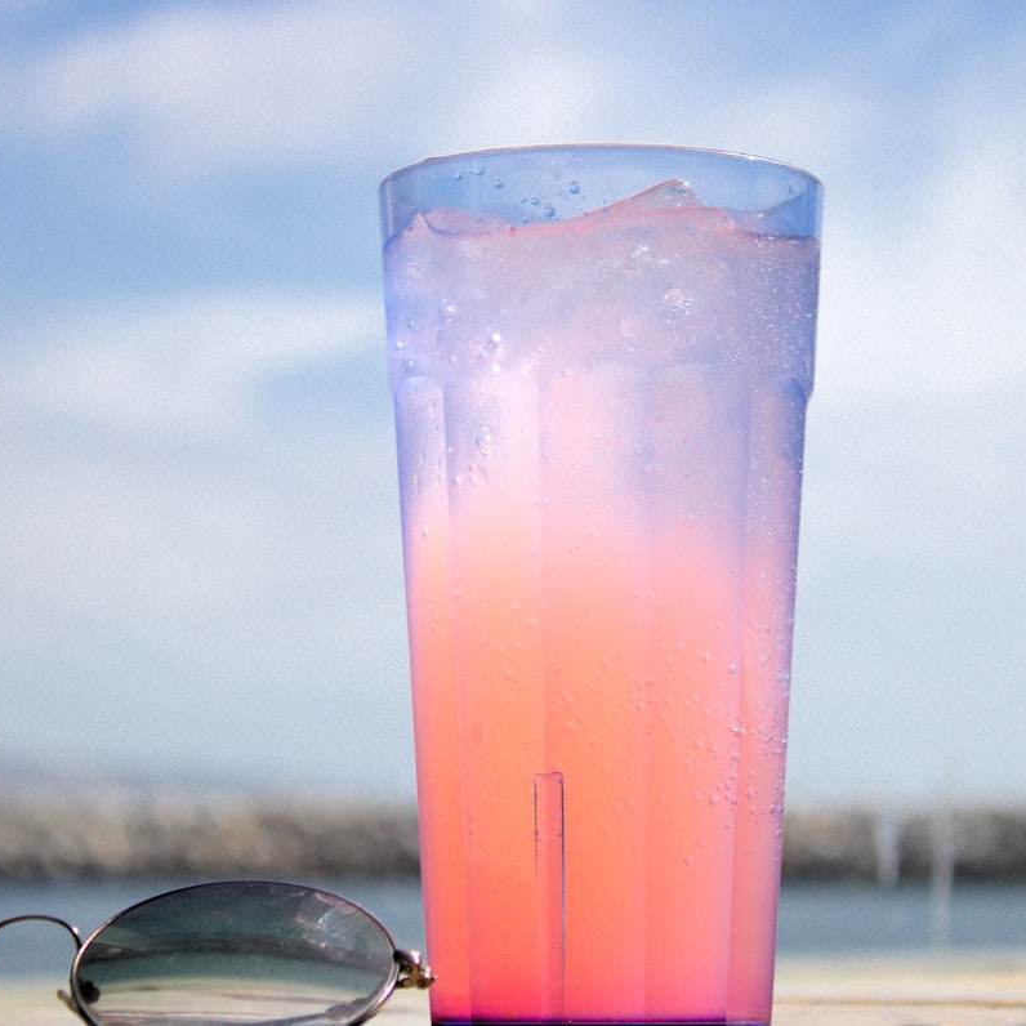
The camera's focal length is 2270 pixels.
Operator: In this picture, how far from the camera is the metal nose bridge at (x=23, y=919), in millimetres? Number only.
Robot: 450
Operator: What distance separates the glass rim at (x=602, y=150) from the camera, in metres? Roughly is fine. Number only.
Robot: 0.43
